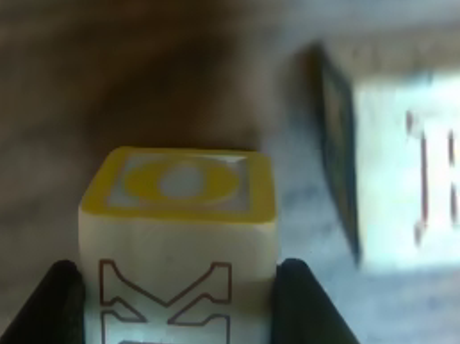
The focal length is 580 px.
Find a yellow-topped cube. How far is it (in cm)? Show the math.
Location: (177, 205)
Endpoints: (82, 269), (273, 275)
Apparent size = √((273 - 82)² + (275 - 269)²) = 191 px
Actual size ≈ 2.8 cm
Depth = focal length · actual size / apparent size = 580 · 2.8 / 191 = 8.5 cm
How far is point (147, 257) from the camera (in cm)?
8.3
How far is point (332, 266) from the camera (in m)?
0.120
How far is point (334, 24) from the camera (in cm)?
10.6
